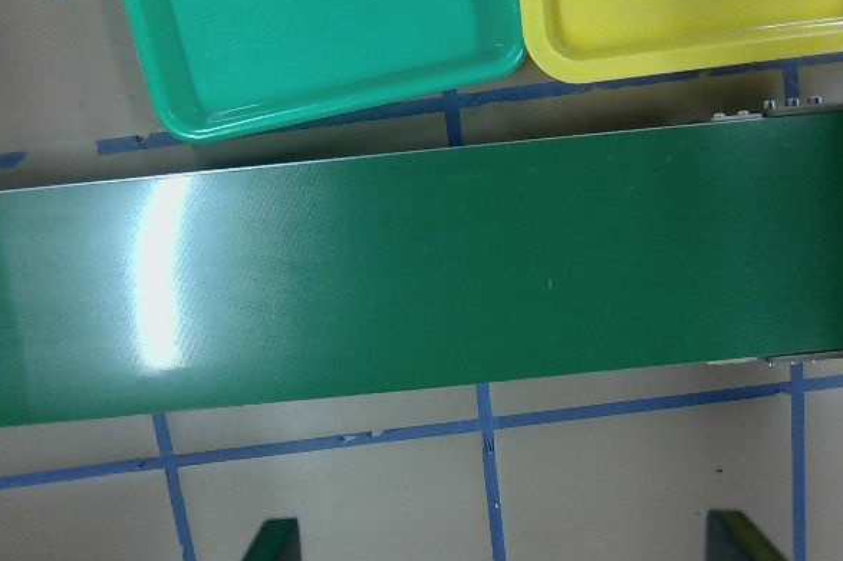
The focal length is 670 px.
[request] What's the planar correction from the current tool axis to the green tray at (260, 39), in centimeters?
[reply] To center the green tray at (260, 39) on the tool axis, the gripper moves 14.1 centimeters left and 19.4 centimeters up.
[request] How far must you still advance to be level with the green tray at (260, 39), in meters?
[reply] Along the tool axis, the green tray at (260, 39) sits beyond the tool tip by 0.314 meters.
